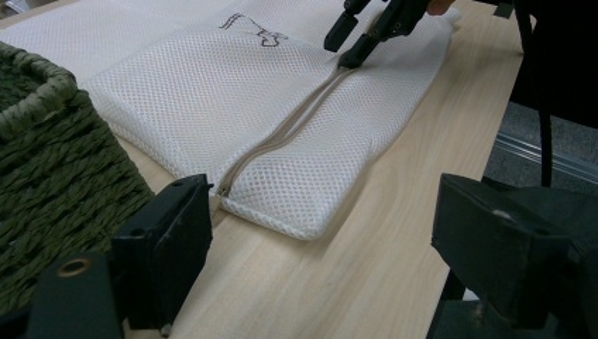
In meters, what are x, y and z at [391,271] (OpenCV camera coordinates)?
(0.058, 0.064, 0.192)

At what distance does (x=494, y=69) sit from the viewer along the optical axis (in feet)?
1.12

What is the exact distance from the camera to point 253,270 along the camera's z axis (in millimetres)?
191

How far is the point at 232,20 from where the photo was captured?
14.04 inches

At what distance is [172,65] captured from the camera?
289 millimetres

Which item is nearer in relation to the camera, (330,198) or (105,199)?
(105,199)

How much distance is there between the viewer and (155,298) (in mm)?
66

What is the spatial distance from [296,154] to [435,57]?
8.93 inches

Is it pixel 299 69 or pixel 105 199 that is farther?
pixel 299 69

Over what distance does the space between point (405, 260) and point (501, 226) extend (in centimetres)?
13.9

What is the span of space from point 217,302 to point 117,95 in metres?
0.20

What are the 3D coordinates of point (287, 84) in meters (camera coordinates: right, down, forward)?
(-0.012, -0.086, 0.307)

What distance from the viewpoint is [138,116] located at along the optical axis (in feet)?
0.83

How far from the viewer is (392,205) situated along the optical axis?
0.22 metres

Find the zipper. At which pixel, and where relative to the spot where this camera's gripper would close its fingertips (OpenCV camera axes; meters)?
(282, 133), offset (-0.023, -0.038, 0.146)

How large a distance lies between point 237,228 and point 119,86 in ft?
0.56

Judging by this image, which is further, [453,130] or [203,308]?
[453,130]

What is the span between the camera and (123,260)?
0.06m
